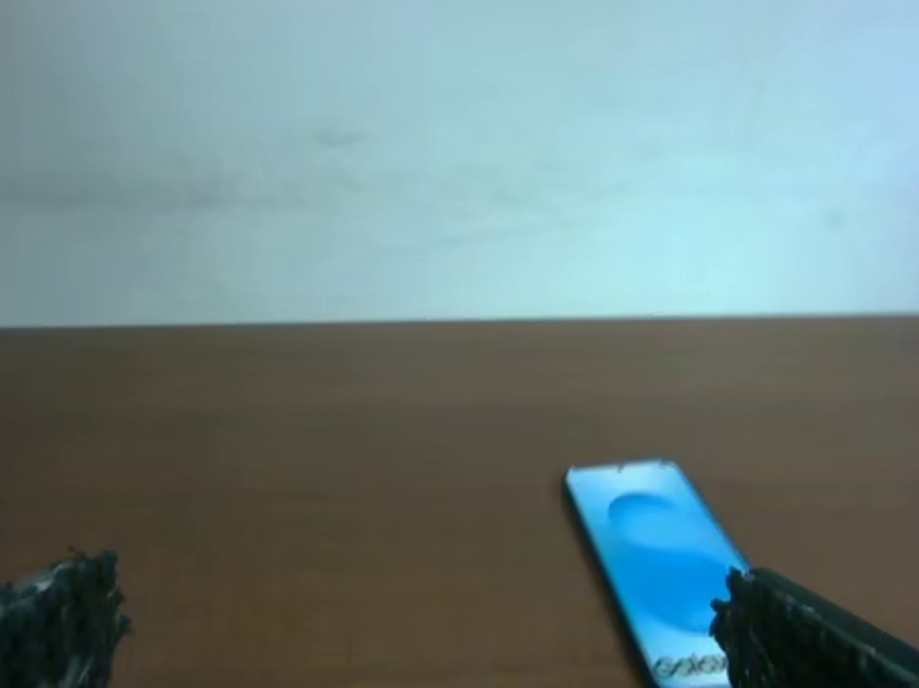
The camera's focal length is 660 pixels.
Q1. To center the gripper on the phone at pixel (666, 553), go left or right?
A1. Going by the photo, right.

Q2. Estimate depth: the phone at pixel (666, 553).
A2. Its depth is about 0.351 m.

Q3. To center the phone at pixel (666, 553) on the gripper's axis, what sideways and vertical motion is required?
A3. You'd move 0.126 m to the right and 0.173 m down.

